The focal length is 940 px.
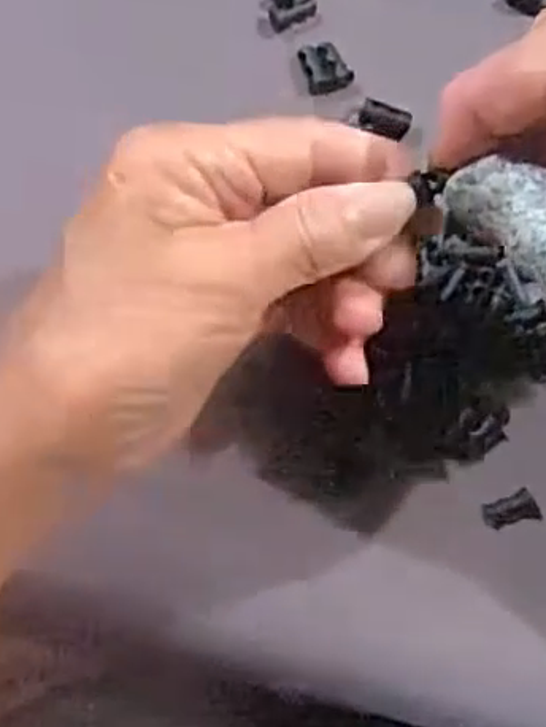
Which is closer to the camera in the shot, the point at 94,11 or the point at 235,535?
the point at 235,535

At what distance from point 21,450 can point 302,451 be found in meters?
0.113

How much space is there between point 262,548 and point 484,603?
75 mm

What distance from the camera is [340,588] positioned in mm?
308

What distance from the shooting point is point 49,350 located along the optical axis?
22.3 centimetres

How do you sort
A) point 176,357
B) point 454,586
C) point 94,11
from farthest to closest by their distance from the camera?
point 94,11 → point 454,586 → point 176,357

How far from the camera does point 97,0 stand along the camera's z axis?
2.245 ft

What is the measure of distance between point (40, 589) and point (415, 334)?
14.8cm

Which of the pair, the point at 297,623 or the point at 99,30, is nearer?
the point at 297,623

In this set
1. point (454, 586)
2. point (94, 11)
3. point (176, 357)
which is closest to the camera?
point (176, 357)

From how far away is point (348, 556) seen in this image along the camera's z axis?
1.017ft

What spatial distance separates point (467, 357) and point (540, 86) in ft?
0.382

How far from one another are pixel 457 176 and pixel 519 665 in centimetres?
15.8

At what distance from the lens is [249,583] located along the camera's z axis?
1.013ft

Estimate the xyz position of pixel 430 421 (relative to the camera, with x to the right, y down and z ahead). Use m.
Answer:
(0.053, 0.020, 0.314)

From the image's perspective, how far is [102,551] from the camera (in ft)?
0.997

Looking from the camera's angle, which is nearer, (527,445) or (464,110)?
(464,110)

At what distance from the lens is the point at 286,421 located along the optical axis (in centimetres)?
31.6

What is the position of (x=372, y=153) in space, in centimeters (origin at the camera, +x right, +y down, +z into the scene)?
(2.6, -5.5, 25.2)

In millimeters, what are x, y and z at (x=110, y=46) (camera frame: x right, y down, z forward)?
(-118, -228, 699)

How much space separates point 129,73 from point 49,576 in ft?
1.640

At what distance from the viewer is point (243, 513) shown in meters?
0.313

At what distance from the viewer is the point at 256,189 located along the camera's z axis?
0.812ft
